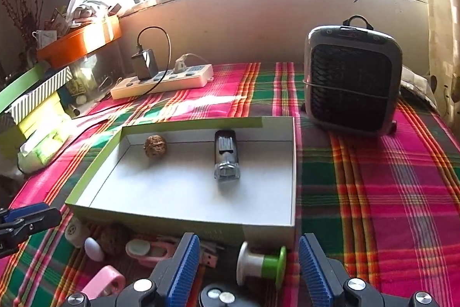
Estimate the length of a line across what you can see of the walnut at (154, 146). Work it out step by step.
True span ≈ 3.0 cm
Edges: (152, 135), (158, 159)
Apparent span = sqrt((158 - 152)^2 + (159 - 135)^2) = 25 px
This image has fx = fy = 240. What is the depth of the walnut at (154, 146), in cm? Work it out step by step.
Distance from the camera = focal length * true span / apparent span = 240 * 3.0 / 25 = 28.8 cm
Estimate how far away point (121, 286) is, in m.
0.173
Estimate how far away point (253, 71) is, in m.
0.484
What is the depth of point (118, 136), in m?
0.300
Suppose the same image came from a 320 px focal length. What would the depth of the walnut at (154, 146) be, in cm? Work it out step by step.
Distance from the camera = focal length * true span / apparent span = 320 * 3.0 / 25 = 38.4 cm
